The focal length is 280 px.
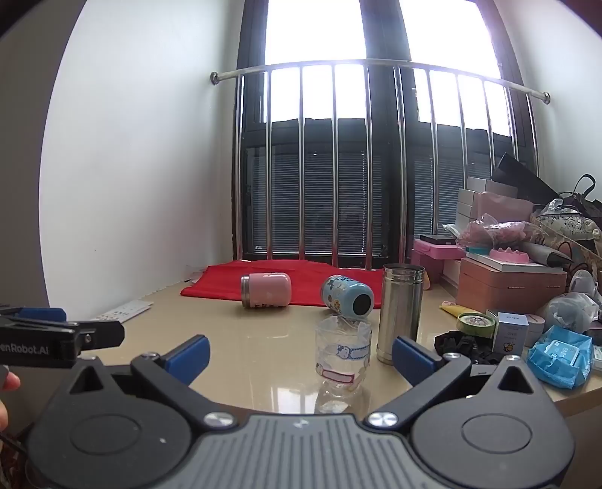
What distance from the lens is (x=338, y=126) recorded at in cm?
98.2

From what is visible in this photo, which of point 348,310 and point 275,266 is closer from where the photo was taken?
point 348,310

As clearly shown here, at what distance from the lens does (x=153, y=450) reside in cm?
4.1

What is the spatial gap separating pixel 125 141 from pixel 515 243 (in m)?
1.045

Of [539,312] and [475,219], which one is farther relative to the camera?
[475,219]

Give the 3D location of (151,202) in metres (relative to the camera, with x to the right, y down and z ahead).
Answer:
(-0.460, -0.208, 0.734)

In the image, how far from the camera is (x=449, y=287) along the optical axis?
2.480ft

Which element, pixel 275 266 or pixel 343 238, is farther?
pixel 343 238

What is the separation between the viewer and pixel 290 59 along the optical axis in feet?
3.408

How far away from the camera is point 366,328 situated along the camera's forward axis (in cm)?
31.4

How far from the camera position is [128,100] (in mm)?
548

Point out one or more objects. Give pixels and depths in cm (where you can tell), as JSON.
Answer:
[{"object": "tall steel flask", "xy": [401, 312], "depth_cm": 38.0}, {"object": "toppled blue cup", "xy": [348, 299], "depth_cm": 54.8}, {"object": "clear plastic cup", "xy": [343, 357]}]

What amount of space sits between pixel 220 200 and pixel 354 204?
0.584 metres

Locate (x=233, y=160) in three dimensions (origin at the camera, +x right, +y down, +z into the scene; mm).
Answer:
(-309, -480, 1115)

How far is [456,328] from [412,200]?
68.3 cm

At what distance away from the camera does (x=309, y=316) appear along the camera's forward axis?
1.976 feet

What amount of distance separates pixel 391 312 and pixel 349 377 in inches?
5.09

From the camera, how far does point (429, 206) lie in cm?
102.7
